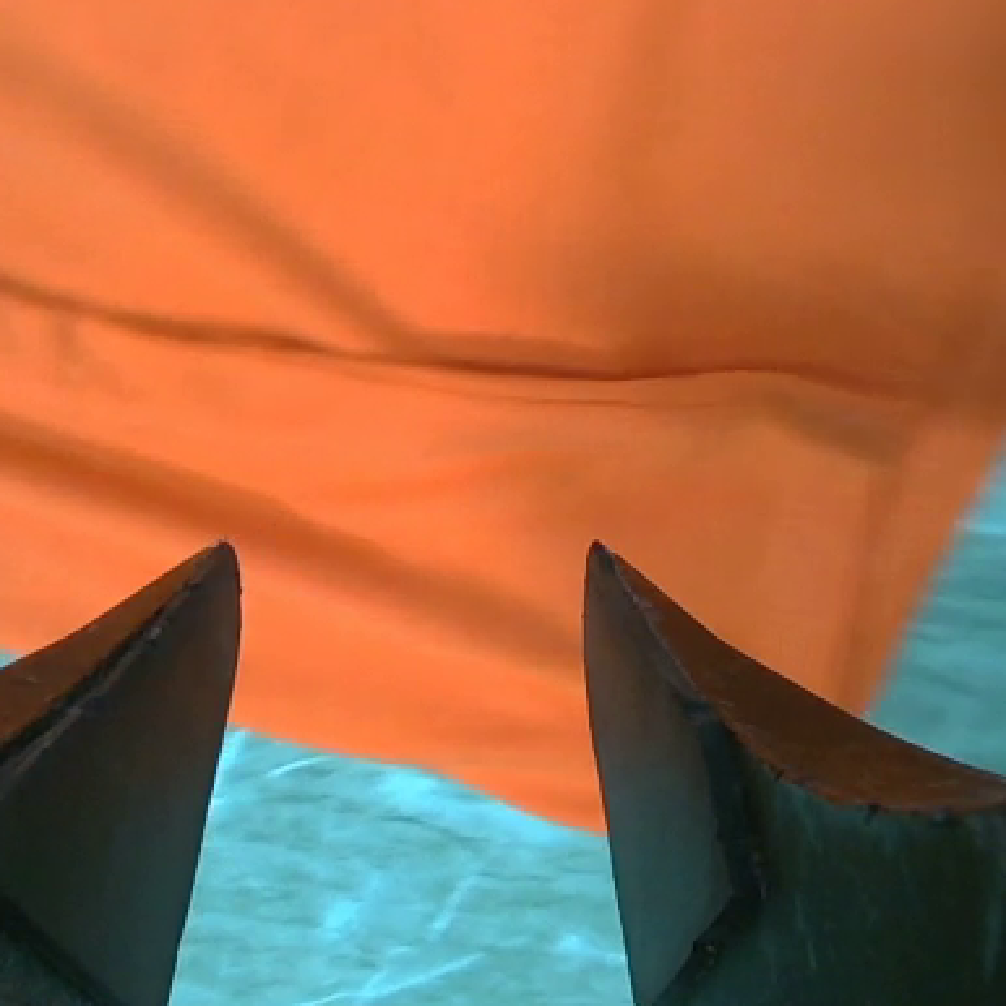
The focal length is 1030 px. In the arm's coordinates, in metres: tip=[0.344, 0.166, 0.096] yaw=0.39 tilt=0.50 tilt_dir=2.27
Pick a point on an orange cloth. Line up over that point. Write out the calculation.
Orange cloth: at (407, 209)
Where the gripper would land: (482, 391)
Offset right in the image ≈ -0.015 m
Offset up in the image ≈ 0.039 m
Image right, in the arm's axes = (cos(yaw), sin(yaw)) = (cos(0.39), sin(0.39)) = (0.925, 0.380)
Image up, in the arm's axes = (-sin(yaw), cos(yaw)) = (-0.380, 0.925)
Move = offset right * image right + offset up * image up = -0.015 * (0.925, 0.380) + 0.039 * (-0.380, 0.925) = (-0.029, 0.030) m
Target = tip + move = (0.344, 0.166) + (-0.029, 0.030) = (0.315, 0.196) m
Distance to move = sqrt((-0.029)^2 + 0.030^2) = 0.042 m
Already lined up (within 0.02 m)? 0.042 >= 0.02, so no
